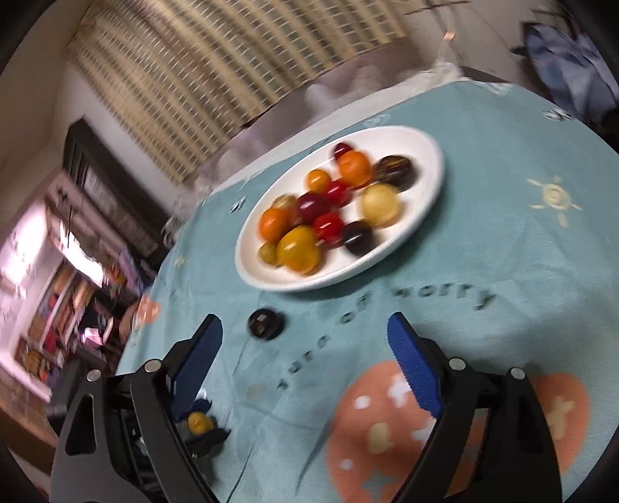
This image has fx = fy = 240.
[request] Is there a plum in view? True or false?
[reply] true
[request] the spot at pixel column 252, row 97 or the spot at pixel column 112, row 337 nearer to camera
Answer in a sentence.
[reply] The spot at pixel column 252, row 97 is in front.
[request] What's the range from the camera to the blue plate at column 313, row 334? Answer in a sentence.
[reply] I can't find the blue plate in this picture.
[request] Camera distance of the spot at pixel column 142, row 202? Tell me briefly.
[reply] Roughly 1.371m.
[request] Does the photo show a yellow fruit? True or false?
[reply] true
